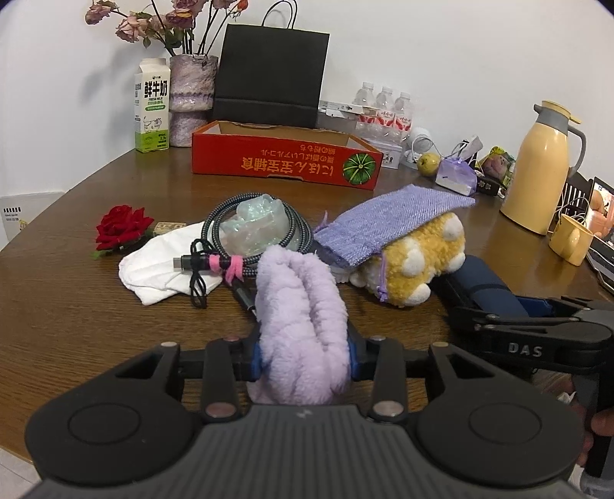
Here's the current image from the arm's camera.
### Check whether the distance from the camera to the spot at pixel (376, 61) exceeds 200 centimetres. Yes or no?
no

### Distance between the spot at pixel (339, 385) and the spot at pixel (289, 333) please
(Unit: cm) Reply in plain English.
Somewhere around 2.9 centimetres.

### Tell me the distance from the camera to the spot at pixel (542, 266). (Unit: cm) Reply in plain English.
Estimated at 36.4 centimetres.

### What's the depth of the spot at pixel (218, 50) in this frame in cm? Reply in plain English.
Roughly 61.3 centimetres.

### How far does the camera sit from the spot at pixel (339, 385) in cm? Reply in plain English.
Roughly 10.2 centimetres from the viewpoint.

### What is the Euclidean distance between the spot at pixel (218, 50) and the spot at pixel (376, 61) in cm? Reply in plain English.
Somewhere around 45.4 centimetres.

